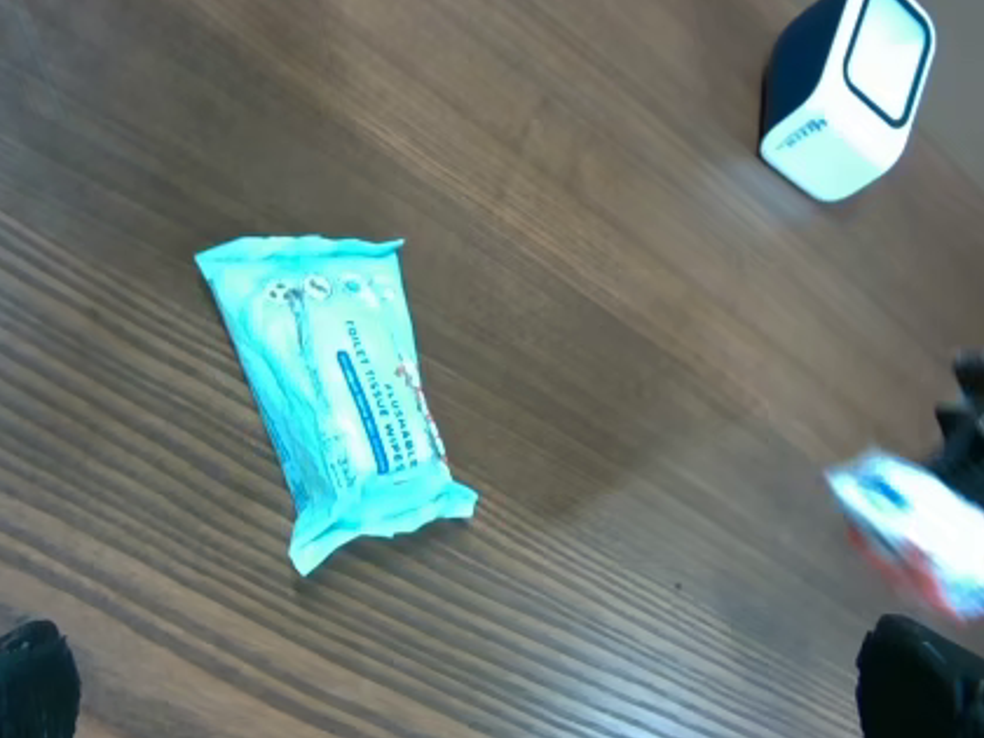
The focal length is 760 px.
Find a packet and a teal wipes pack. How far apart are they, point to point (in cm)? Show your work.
Packet: pixel (928, 535), depth ≈ 26.2 cm
Teal wipes pack: pixel (310, 294), depth ≈ 28.4 cm
Difference across the image ≈ 23.6 cm
Depth difference = 28.4 − 26.2 = 2.2 cm
Distance = √(difference across the image² + depth difference²) = √(23.6² + 2.2²) = 23.7 cm
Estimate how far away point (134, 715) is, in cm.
24.5
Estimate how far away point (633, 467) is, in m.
0.388
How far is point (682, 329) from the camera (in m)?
0.436
